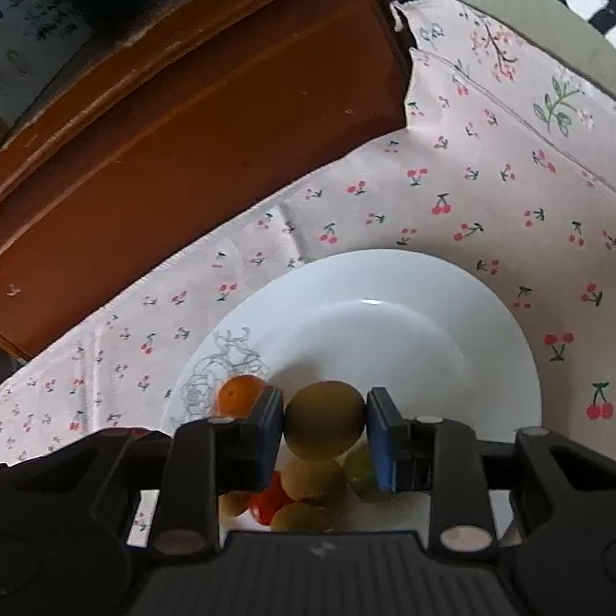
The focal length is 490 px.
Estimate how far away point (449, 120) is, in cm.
31.1
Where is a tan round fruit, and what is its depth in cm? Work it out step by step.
Location: (326, 412)
Opposite edges: (324, 381), (324, 461)
Apparent size = 461 - 381 = 80 px
True size ≈ 2.4 cm
Depth = focal length · true size / apparent size = 490 · 2.4 / 80 = 14.7 cm
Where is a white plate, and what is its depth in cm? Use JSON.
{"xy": [406, 324], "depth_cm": 25.0}
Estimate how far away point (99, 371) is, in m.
0.354
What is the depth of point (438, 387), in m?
0.220
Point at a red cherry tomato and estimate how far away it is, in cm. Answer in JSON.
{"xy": [268, 503], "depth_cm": 20.5}
